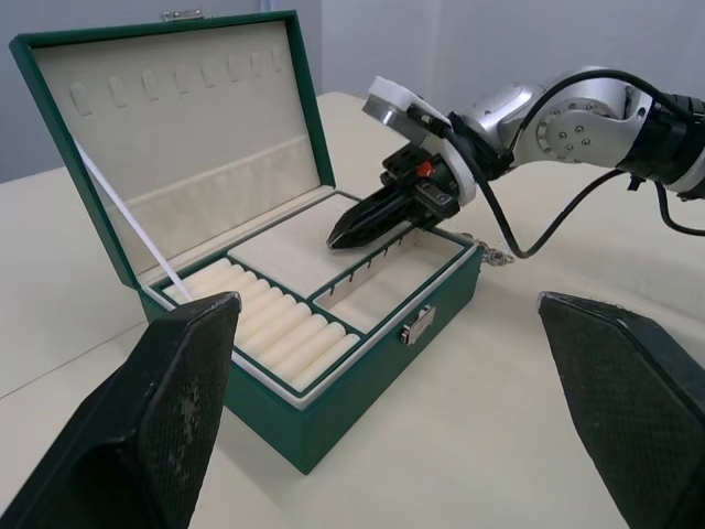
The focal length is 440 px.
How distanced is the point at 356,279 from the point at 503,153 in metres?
0.145

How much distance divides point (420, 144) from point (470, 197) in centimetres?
5.4

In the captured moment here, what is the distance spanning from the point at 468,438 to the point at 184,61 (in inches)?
13.41

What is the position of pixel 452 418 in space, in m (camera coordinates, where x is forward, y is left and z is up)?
(0.306, -0.070, -0.109)

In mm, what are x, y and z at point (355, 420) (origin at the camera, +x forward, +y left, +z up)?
(286, -2, -103)

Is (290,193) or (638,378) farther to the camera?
(290,193)

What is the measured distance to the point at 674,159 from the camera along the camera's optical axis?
0.293 metres

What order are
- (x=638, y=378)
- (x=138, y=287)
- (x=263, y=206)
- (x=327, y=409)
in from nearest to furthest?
(x=638, y=378)
(x=327, y=409)
(x=138, y=287)
(x=263, y=206)

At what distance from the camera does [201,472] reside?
0.074 meters

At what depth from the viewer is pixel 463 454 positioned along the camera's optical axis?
28.3cm

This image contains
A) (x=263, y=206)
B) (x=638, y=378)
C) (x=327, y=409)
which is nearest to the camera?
(x=638, y=378)

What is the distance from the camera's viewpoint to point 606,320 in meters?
0.077

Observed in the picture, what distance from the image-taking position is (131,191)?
0.312 m

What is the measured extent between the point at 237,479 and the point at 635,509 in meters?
0.241

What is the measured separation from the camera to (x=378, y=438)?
0.294 meters

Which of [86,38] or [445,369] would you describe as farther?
[445,369]

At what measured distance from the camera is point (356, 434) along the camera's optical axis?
295 millimetres

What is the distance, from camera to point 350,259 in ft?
1.142

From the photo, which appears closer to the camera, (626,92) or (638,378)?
(638,378)

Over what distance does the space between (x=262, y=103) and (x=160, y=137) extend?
10.1cm

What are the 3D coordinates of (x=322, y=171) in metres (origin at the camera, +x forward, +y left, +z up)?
(0.447, 0.032, 0.096)

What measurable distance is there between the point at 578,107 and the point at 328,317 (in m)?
0.223

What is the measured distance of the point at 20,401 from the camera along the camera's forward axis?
0.300m
